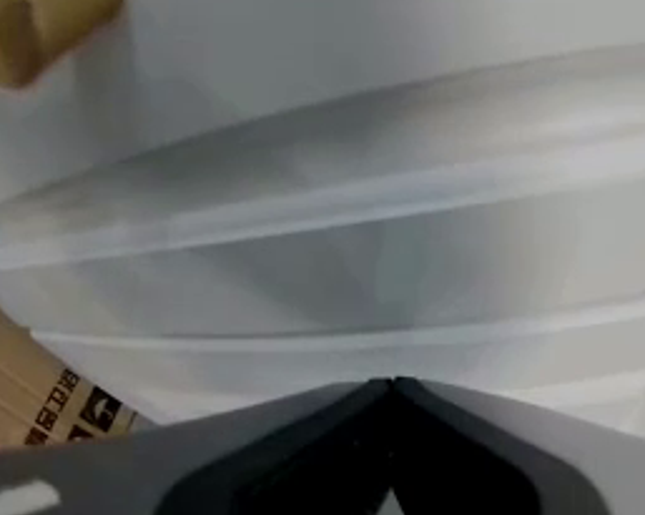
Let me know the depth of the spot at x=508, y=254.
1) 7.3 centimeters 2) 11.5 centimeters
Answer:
1
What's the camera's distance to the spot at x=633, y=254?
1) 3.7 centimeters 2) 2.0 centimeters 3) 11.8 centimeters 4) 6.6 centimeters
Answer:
4
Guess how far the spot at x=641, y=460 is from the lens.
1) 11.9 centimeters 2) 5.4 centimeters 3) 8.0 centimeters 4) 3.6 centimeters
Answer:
2
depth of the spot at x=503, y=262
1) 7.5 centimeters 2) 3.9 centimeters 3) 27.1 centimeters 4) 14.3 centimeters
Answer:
1
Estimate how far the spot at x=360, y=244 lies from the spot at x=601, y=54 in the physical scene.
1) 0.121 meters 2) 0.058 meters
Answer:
2
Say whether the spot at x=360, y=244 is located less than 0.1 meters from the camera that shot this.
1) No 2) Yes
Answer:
2
